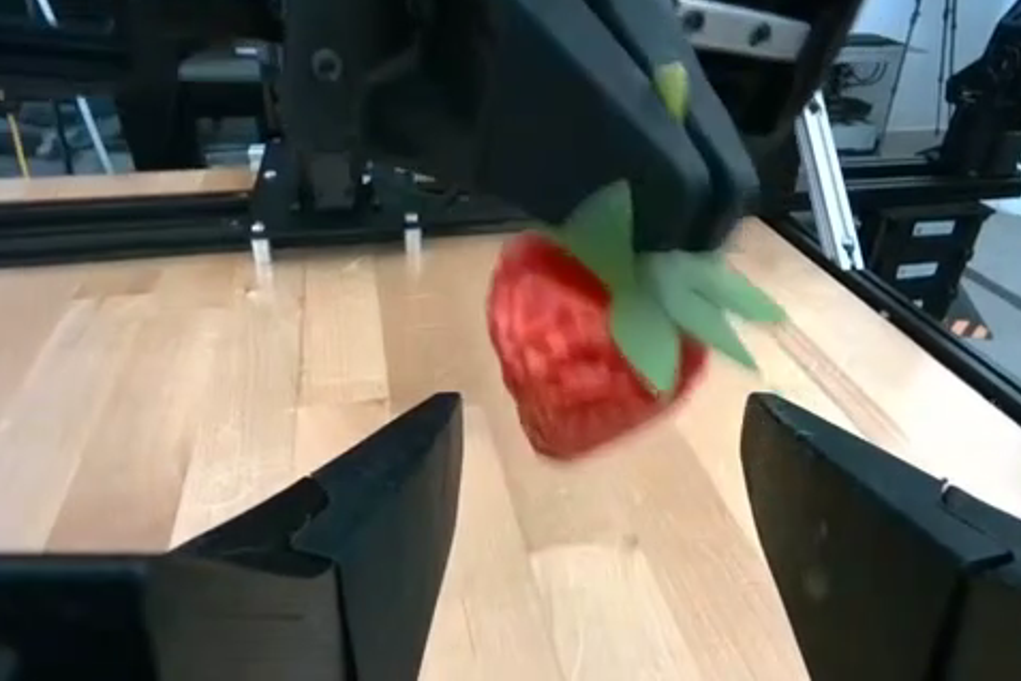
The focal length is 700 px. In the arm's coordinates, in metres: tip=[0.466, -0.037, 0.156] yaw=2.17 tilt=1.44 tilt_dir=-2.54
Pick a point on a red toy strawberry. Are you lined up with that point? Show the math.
Red toy strawberry: at (576, 356)
Spot straight below the gripper: (607, 423)
Offset right in the image ≈ -0.007 m
Offset up in the image ≈ -0.015 m, ignoring height (the point only appears above the landing spot because of the viewpoint)
Image right, in the arm's axes = (cos(yaw), sin(yaw)) = (cos(2.17), sin(2.17)) = (-0.564, 0.826)
Image up, in the arm's axes = (-sin(yaw), cos(yaw)) = (-0.826, -0.564)
Move = offset right * image right + offset up * image up = -0.007 * (-0.564, 0.826) + (-0.015) * (-0.826, -0.564) = (0.016, 0.003) m
New position = tip + move = (0.466, -0.037) + (0.016, 0.003) = (0.482, -0.034) m
Distance to move = sqrt(0.016^2 + 0.003^2) = 0.016 m
Lined up (within 0.02 m)? 0.016 < 0.02, so yes
